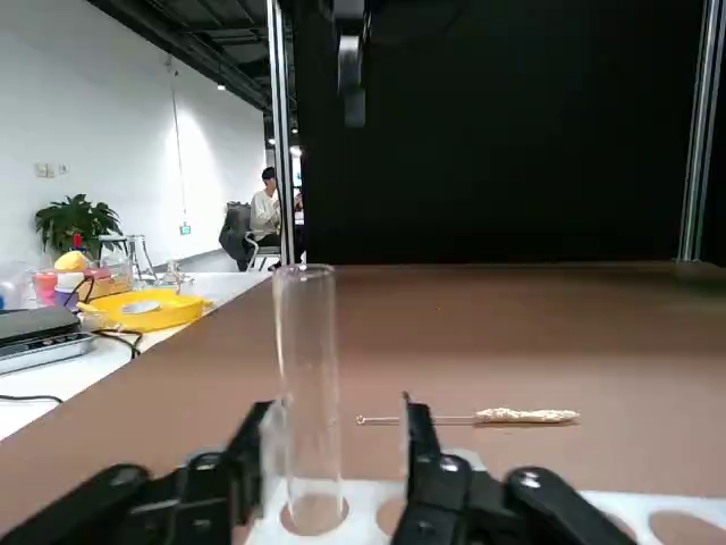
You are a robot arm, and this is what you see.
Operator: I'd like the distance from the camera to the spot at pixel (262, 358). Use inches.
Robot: 22.4 in
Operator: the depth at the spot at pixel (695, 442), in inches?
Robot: 13.7 in
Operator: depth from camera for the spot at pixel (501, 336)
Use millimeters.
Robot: 620 mm
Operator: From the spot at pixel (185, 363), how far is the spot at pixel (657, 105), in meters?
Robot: 1.314 m
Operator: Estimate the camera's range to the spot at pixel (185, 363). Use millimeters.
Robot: 554 mm
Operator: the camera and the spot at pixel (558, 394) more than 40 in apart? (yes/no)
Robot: No
